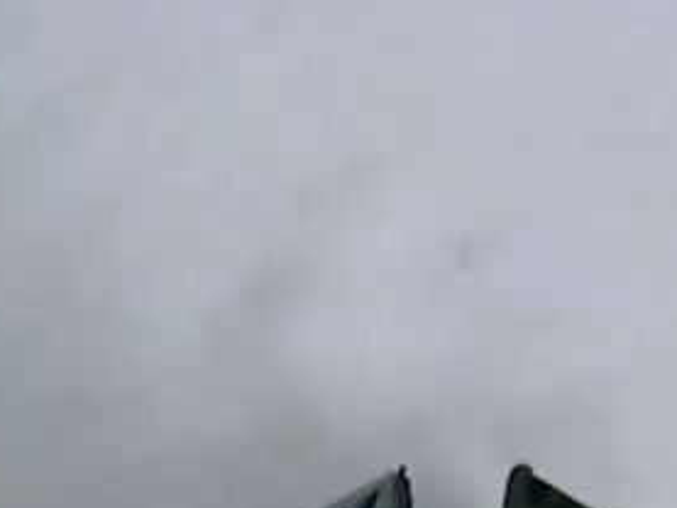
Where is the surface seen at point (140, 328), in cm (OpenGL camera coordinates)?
(-2.5, -1.0, -14.6)

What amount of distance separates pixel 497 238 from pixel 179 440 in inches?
1.93

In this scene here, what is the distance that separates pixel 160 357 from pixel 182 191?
0.02m

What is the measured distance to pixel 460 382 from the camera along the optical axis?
0.14 meters

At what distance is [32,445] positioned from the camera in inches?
5.58

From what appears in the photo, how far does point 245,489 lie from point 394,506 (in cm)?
2.7

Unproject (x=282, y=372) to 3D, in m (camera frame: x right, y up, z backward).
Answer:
(-0.007, -0.015, -0.143)

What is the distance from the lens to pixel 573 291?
0.14 meters

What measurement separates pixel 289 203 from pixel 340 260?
1.1 centimetres

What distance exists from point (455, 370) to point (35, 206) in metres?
0.06

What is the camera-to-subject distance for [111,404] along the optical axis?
143mm

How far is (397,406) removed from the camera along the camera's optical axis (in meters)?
0.14

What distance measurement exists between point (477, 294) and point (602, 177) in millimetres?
24

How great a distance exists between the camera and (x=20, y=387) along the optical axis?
0.474ft

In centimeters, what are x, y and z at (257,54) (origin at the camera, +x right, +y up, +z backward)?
(-1.1, 2.8, -15.8)

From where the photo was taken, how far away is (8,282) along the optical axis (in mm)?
149

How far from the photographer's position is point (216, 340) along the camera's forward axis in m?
0.14

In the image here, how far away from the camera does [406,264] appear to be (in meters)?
0.15
